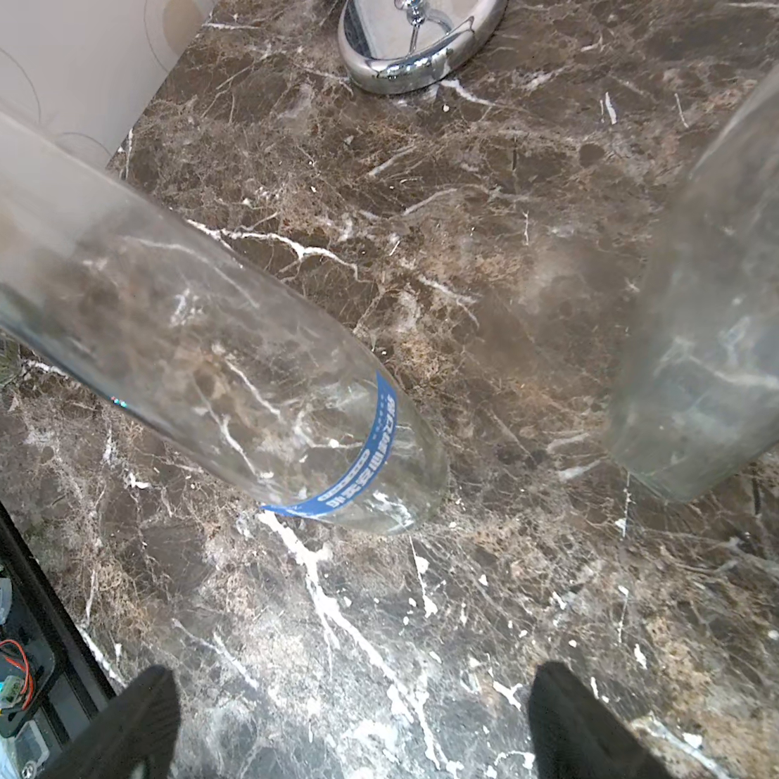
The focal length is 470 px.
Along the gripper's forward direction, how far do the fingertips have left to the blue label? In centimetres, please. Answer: Measured along the approach axis, the fingertips are short of the blue label by 8.6 cm.
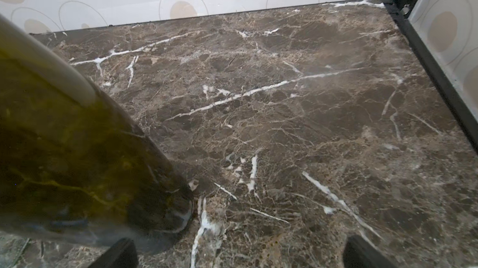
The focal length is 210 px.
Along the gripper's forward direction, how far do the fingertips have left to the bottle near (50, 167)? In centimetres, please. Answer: Measured along the approach axis, the fingertips are short of the bottle near (50, 167) by 0.6 cm.
